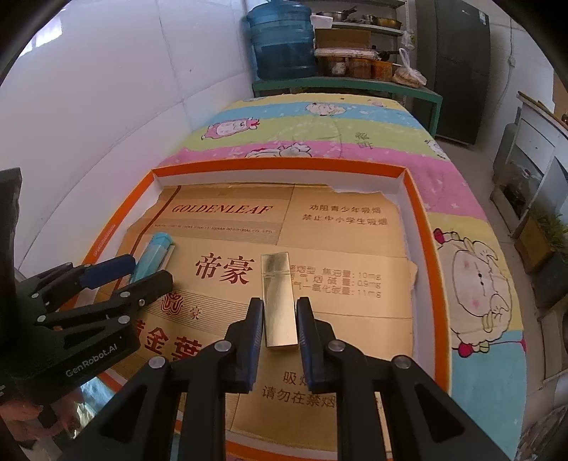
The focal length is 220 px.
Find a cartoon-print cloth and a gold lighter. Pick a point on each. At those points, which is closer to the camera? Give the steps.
Cartoon-print cloth: at (364, 128), depth: about 31.3 cm
Gold lighter: at (279, 304), depth: about 11.7 cm
Compare the depths: 11.7 < 31.3
Answer: gold lighter
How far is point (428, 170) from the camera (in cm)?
22.6
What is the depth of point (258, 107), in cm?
44.8
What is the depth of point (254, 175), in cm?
22.0
